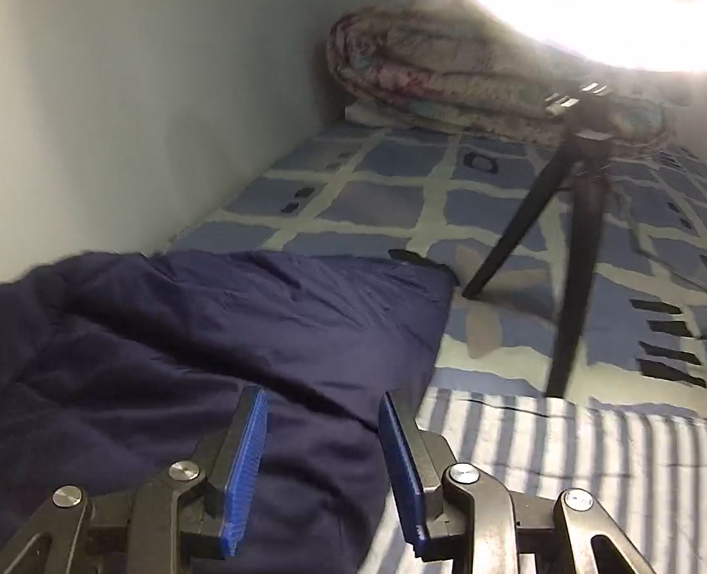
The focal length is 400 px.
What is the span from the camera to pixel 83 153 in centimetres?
31.8

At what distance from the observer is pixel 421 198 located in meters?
0.454

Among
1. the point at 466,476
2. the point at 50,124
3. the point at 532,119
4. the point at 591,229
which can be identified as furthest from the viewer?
the point at 532,119

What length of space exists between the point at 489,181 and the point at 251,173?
1.229 ft

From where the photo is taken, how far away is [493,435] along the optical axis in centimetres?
21.4

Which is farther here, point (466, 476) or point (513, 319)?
point (513, 319)

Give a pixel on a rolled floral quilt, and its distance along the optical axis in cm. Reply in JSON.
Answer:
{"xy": [441, 73], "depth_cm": 62.9}

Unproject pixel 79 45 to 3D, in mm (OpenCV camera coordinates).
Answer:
(-270, -245, 269)

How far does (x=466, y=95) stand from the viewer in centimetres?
63.6

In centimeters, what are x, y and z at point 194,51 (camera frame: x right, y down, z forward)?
(-20.6, -31.7, 42.9)

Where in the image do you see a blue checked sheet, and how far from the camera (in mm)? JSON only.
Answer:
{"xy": [379, 206], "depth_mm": 444}

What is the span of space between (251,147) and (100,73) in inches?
12.35

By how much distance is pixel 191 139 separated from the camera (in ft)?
1.540

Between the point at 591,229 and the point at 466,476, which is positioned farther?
the point at 591,229

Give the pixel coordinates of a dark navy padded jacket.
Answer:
[186, 350]

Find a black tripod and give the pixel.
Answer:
(571, 257)

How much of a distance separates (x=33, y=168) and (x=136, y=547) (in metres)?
0.373

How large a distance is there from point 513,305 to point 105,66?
462mm

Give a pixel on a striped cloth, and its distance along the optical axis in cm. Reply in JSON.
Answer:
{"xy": [603, 463], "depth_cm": 18.4}

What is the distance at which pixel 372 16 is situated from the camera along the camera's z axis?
0.623 metres

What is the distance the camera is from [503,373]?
0.250 m

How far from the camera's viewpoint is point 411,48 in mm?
648
